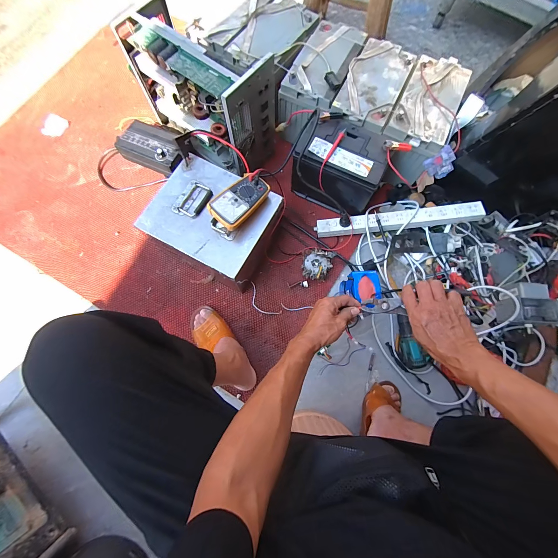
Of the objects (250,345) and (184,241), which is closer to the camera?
(184,241)

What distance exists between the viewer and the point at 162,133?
892 millimetres

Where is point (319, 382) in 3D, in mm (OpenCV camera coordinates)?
(116, 295, 756)

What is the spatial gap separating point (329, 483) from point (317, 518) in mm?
45

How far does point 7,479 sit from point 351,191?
1.096 m

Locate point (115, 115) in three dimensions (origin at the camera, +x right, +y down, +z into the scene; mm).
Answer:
(-613, -617, 996)

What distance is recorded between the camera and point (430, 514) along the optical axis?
0.307 m

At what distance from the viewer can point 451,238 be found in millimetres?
829

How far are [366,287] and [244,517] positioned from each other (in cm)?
53.5

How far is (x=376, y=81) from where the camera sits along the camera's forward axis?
79.0cm

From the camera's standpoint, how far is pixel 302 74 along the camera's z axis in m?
0.780

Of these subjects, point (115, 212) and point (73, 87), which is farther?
point (73, 87)

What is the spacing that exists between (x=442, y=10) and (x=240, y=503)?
5.863 feet

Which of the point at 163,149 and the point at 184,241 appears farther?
the point at 163,149

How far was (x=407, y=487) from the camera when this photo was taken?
32.7cm

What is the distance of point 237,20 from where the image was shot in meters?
0.849

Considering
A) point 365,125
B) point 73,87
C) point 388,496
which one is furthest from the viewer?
point 73,87

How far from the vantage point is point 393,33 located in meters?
1.148

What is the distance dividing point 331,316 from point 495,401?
26.2 cm

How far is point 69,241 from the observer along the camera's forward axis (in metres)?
0.851

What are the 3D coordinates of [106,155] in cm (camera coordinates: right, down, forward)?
(-59.5, -42.7, 91.4)

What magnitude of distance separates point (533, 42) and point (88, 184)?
4.701ft

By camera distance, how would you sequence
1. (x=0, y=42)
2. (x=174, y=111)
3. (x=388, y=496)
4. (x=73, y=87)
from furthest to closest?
(x=0, y=42)
(x=73, y=87)
(x=174, y=111)
(x=388, y=496)
